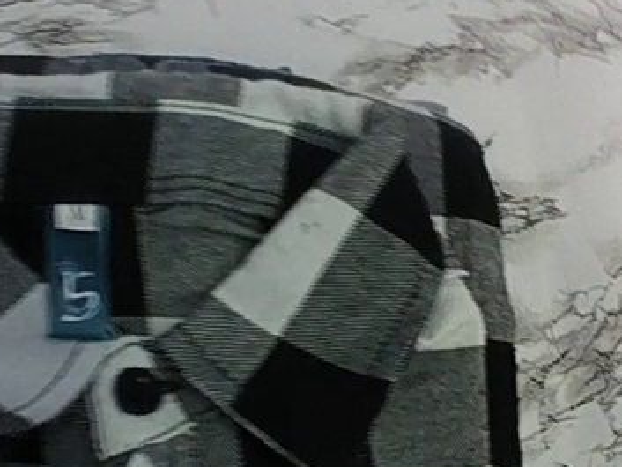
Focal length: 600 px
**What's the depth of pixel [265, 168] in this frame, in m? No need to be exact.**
~0.16 meters

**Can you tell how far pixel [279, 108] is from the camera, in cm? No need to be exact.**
~17 centimeters

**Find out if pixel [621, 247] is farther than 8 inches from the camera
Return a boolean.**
true

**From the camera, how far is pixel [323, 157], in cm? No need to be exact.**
~16 centimeters

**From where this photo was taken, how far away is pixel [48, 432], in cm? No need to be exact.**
~13 centimeters

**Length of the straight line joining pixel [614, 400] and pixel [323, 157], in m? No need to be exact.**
~0.23 meters

